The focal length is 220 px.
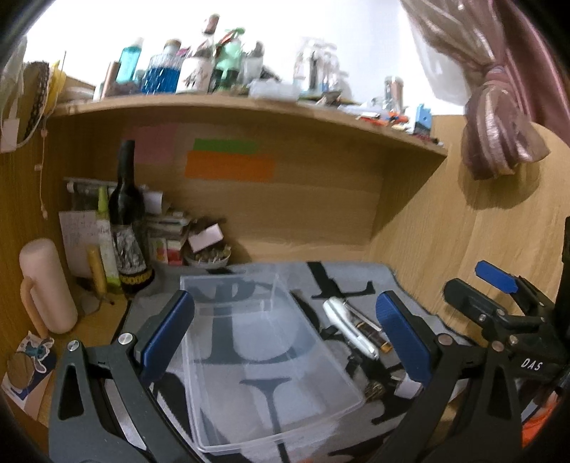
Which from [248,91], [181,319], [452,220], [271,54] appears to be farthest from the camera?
[271,54]

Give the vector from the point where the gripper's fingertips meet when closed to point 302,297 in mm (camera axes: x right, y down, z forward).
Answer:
(37, 101, 302)

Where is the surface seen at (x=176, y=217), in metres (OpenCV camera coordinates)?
(-0.217, -0.027, 0.401)

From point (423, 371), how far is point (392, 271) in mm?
526

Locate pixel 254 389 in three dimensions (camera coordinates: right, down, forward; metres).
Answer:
(-0.038, 0.201, 0.222)

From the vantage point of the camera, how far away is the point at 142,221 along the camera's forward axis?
1.002 ft

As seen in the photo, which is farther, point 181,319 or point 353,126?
point 353,126

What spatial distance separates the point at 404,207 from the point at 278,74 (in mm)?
453

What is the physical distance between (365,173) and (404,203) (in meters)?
0.14

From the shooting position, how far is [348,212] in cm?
58.8

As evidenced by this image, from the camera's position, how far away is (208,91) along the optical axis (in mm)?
273

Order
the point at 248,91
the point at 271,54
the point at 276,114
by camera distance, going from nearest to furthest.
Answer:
the point at 248,91 < the point at 276,114 < the point at 271,54

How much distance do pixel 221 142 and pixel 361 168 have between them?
0.36 metres

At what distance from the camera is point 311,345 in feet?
0.81

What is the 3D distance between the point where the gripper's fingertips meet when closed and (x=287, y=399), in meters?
0.19

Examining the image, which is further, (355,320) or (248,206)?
(248,206)

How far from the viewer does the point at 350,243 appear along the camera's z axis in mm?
624

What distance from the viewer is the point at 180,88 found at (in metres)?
0.24

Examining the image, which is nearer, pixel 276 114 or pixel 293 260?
pixel 276 114

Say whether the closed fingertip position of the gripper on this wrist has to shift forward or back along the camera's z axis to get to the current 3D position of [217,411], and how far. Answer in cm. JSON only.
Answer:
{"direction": "forward", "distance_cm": 5.1}

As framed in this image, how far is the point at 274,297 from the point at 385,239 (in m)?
0.37

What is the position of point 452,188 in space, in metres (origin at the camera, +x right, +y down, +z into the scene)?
(0.343, -0.086, 0.344)

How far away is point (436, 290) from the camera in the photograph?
14.79 inches

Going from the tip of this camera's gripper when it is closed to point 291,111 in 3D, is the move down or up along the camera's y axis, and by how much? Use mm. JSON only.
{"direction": "up", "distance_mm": 195}

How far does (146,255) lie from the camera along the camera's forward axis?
12.83 inches

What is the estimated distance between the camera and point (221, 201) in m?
0.50

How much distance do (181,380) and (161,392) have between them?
34 millimetres
